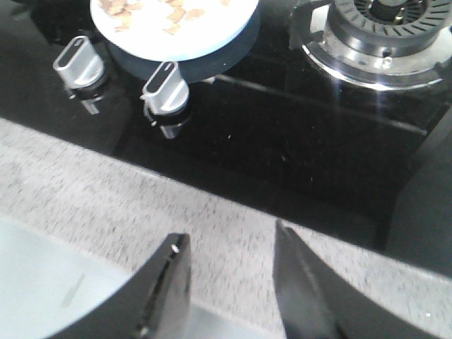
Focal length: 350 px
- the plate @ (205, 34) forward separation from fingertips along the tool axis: 295 mm
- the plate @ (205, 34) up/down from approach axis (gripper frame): 66 mm up
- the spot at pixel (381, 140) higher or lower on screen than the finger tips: higher
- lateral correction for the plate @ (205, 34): left
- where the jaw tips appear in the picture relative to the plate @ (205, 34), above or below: below
